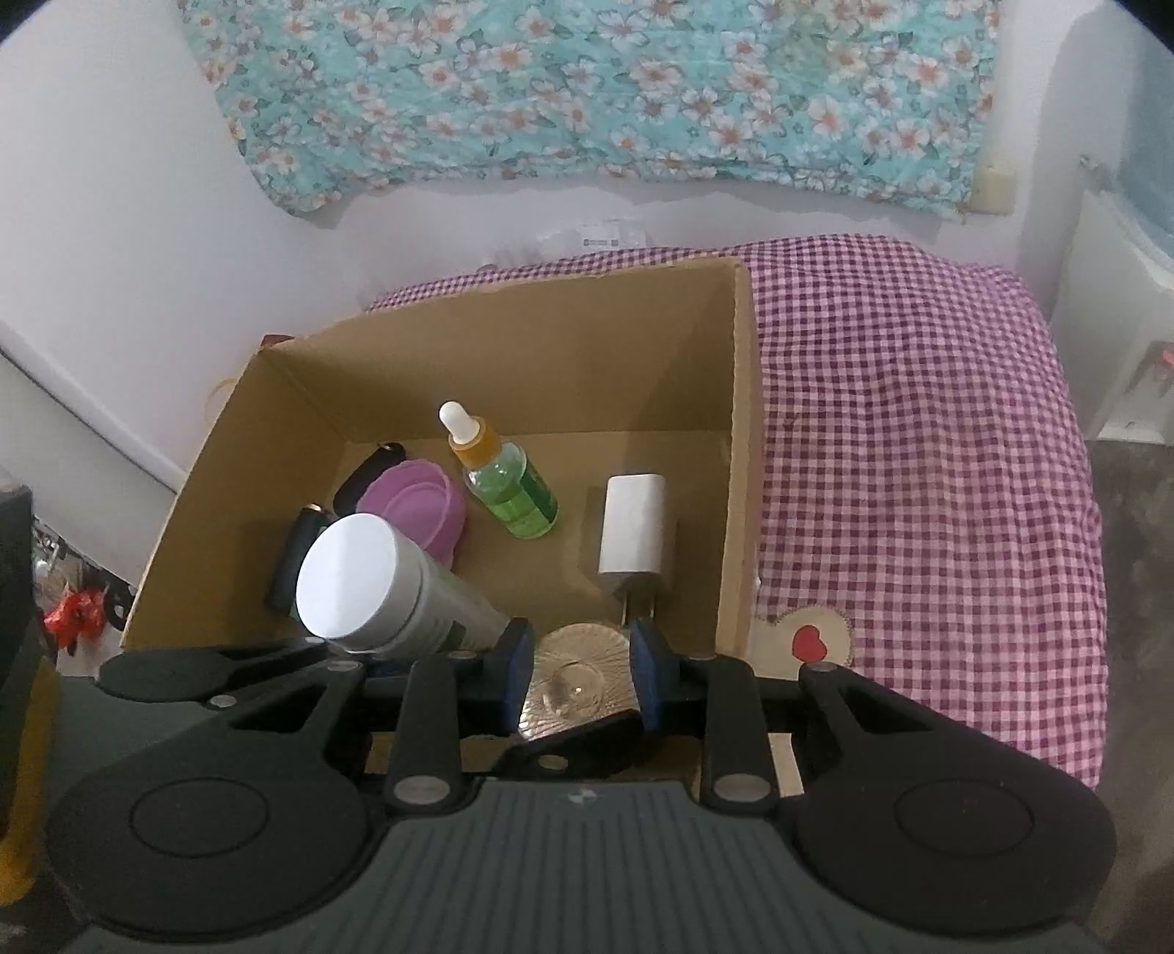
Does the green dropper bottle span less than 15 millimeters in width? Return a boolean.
false
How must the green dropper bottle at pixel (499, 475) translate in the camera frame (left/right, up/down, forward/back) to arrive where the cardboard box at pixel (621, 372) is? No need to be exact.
right by 57 millimeters, up by 52 millimeters and forward by 20 millimeters
